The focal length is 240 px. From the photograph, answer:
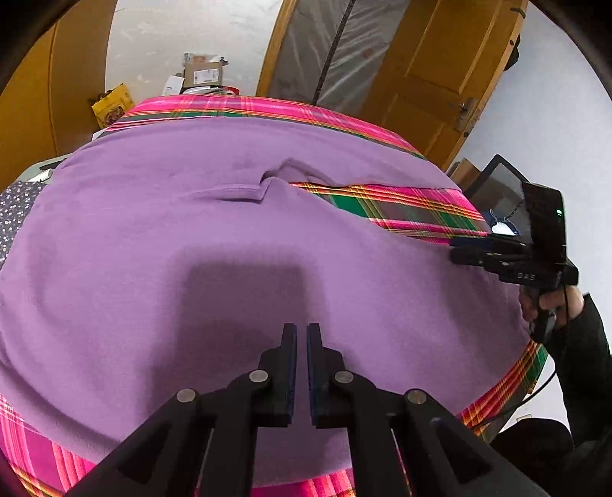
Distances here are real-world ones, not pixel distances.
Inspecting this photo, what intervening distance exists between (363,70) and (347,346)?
6.184 ft

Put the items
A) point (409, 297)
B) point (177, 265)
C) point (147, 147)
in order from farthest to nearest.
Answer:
point (147, 147) → point (409, 297) → point (177, 265)

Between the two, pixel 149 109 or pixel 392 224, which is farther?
pixel 149 109

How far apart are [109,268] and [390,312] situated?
0.209 meters

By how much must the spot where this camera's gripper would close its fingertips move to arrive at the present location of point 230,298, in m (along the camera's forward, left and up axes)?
(0.011, 0.046, 0.016)

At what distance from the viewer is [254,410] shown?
6.4 centimetres

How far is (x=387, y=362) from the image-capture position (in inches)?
5.62

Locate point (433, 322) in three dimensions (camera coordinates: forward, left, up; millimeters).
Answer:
(177, -112, -46)

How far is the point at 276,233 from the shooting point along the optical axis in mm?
184

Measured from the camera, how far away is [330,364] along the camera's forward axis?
0.088m

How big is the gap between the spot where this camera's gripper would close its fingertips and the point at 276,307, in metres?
0.026

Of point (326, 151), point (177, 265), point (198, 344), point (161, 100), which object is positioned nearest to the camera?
point (198, 344)

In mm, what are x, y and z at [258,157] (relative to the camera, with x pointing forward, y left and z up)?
(249, 53, 129)

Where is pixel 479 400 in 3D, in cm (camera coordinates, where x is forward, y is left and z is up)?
(13.9, -15.6, -11.7)

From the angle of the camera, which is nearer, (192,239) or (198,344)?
(198,344)

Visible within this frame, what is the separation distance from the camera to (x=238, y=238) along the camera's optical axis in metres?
0.171

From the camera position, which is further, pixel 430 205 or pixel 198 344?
pixel 430 205

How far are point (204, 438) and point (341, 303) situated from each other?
0.410 ft

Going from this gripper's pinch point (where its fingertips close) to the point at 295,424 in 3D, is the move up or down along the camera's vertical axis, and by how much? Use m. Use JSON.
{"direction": "down", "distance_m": 0.048}

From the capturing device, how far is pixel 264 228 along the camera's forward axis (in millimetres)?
184

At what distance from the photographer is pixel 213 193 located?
18.3cm

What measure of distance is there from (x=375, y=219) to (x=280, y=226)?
117 mm

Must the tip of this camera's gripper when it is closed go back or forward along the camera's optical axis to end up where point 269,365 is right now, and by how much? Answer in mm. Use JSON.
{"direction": "back", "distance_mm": 42}

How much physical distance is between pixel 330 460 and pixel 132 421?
4.25 inches

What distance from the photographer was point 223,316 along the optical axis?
13.3 cm

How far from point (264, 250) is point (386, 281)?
0.335ft

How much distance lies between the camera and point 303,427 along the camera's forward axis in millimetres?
105
